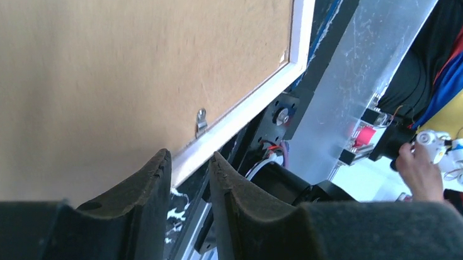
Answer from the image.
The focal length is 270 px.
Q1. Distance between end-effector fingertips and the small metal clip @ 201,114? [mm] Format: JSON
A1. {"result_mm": 53}

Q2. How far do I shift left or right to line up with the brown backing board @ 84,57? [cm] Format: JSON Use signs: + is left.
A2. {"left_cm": 4.4}

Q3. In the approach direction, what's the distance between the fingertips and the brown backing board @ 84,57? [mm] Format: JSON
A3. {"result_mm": 14}

